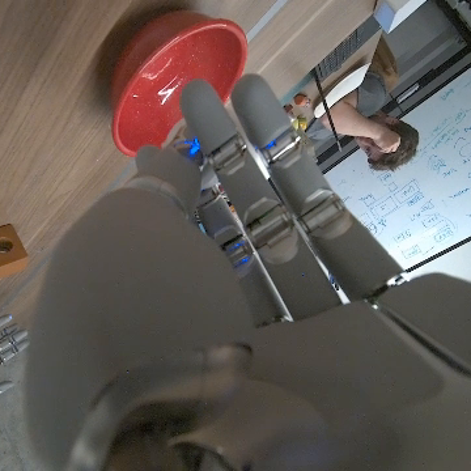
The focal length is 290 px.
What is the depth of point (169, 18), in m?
0.25
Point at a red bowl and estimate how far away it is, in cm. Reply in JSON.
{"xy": [194, 45], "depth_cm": 32.0}
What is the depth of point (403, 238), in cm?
182.3
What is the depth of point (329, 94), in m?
1.04
